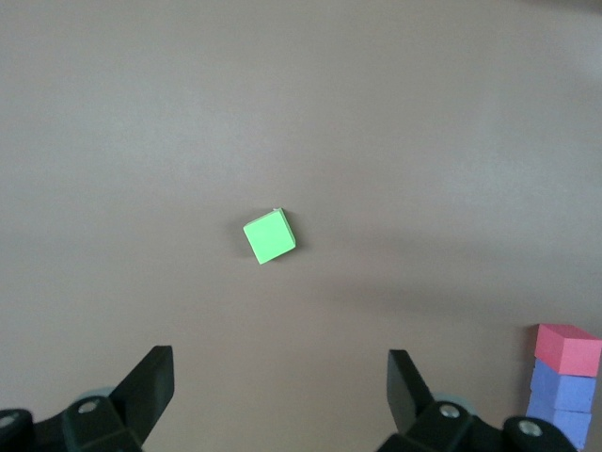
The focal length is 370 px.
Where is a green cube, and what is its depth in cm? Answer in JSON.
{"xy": [270, 235], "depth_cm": 53.8}
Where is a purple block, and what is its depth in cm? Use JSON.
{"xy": [567, 393], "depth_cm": 55.9}
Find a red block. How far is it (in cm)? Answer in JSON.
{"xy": [565, 347], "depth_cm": 55.5}
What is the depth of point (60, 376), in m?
0.627
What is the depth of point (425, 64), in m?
0.565
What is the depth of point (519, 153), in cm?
58.2
